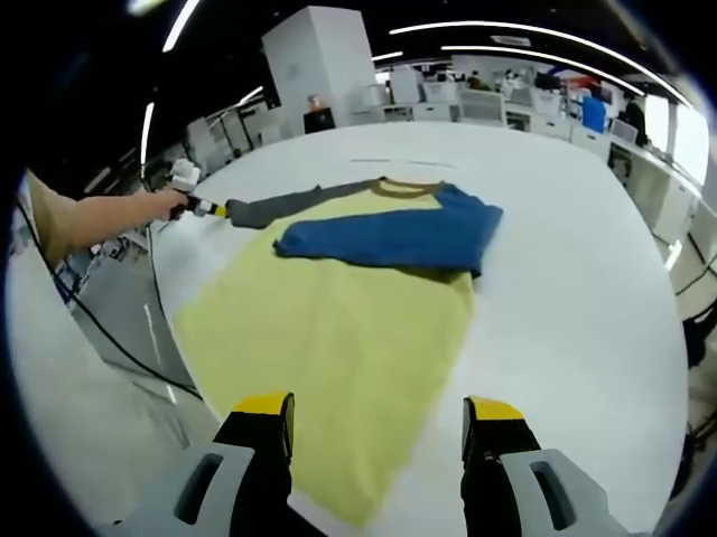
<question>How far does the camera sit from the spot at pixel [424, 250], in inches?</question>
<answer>Roughly 9.6 inches.</answer>
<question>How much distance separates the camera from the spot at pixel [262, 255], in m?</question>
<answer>Roughly 0.325 metres.</answer>
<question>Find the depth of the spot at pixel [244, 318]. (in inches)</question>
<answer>Roughly 9.5 inches.</answer>
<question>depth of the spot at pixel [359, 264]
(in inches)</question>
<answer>Roughly 10.3 inches.</answer>
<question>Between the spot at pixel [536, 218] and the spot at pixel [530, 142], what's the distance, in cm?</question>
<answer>Roughly 53.8 centimetres.</answer>
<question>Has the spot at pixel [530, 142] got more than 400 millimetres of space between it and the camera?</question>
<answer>Yep.</answer>
